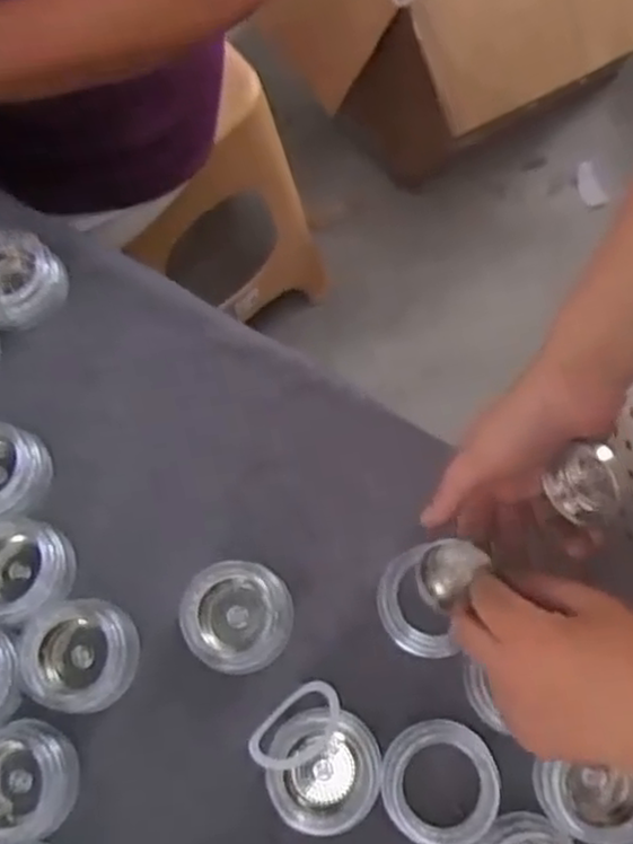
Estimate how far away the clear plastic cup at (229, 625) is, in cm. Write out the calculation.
Edge pixels: (178, 617), (293, 617)
Physical size ~ 6.9 cm
Size in the image = 293 - 178 = 115 px
Focal length ~ 780 px
Distance from the camera = focal length * physical size / size in the image = 780 * 6.9 / 115 = 46.8 cm
